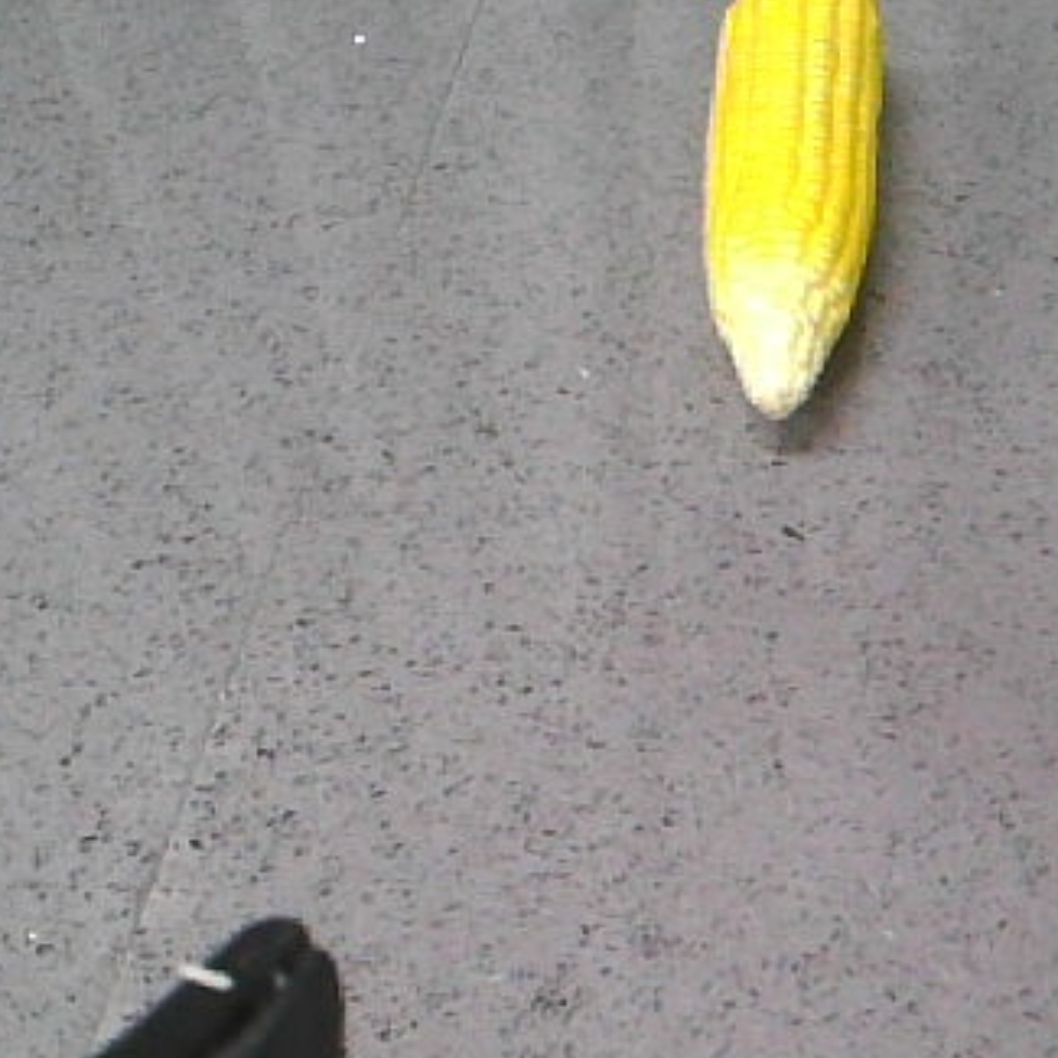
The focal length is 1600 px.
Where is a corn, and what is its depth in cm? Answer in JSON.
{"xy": [792, 167], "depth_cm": 42.3}
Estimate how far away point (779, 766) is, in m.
0.344
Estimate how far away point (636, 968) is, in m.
0.311
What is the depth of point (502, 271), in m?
0.461
